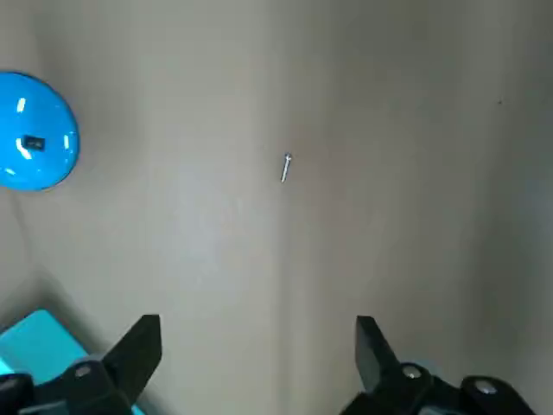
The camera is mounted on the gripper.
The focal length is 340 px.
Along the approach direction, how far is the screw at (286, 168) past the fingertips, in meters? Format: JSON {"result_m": 0.284}
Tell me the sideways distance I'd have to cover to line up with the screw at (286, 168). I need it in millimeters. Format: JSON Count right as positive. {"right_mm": 14}
